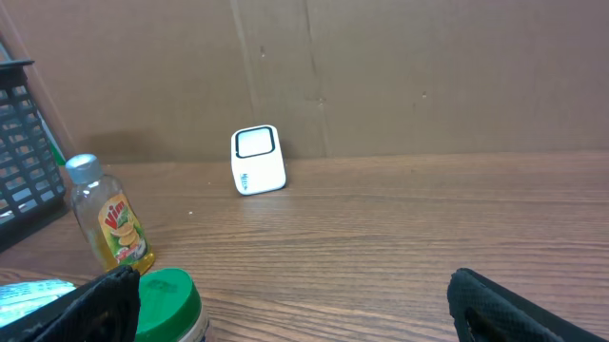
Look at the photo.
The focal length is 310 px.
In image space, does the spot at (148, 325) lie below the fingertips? yes
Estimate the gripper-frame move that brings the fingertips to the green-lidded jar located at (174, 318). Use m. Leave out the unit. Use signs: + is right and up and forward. (-0.094, -0.123, +0.087)
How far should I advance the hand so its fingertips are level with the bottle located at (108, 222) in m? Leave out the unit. 0.233
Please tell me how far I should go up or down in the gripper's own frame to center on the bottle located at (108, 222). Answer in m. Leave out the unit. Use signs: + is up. -0.139
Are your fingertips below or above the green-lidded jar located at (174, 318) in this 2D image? above
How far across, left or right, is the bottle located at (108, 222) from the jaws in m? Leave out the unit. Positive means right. -0.232
